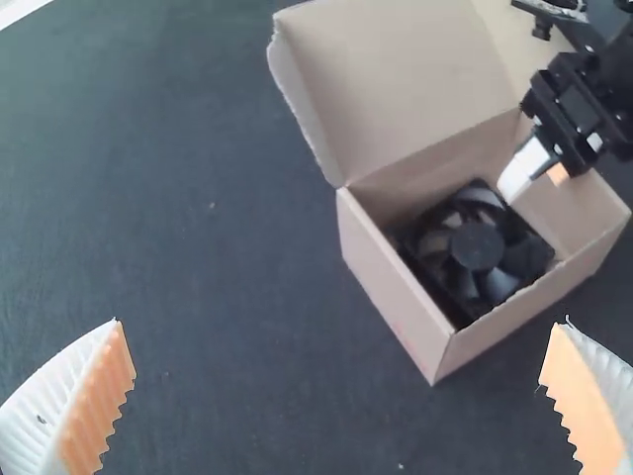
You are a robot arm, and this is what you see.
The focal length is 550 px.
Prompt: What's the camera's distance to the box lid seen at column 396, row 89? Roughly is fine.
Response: 0.36m

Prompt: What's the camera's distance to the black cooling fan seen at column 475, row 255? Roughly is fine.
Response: 0.37m

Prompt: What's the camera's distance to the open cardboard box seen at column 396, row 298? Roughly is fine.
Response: 0.35m

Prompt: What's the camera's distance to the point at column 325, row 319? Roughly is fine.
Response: 0.40m

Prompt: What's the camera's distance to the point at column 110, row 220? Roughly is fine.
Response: 0.46m

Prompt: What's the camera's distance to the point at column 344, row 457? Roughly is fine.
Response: 0.35m

